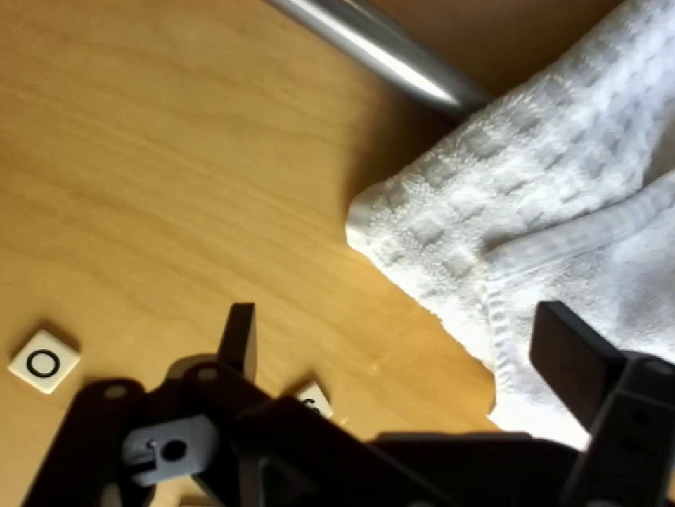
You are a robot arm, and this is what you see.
In terms of distance from the camera, does the spot at (x=596, y=248) exceed the spot at (x=406, y=470)? Reply YES or NO. YES
What's the camera's distance to the spot at (x=409, y=273)? About 8.5 inches
Pick the farther one: the spot at (x=486, y=134) or the spot at (x=497, y=470). The spot at (x=486, y=134)
The spot at (x=420, y=48) — depth? About 8.2 inches
Is the spot at (x=303, y=151) more than 20 inches from where the picture was taken? Reply YES or NO. NO
